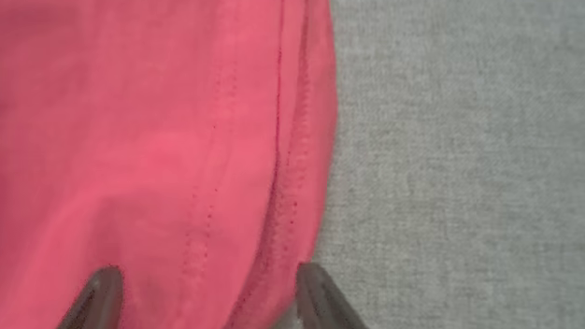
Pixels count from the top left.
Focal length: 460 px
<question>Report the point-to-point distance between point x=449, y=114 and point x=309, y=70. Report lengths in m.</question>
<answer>0.042</answer>
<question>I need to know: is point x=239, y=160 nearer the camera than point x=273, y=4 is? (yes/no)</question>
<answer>Yes.</answer>
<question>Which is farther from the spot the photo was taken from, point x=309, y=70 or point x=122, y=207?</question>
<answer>point x=309, y=70</answer>
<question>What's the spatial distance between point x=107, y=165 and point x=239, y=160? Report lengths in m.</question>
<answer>0.033</answer>
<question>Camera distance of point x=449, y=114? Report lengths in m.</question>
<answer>0.144</answer>
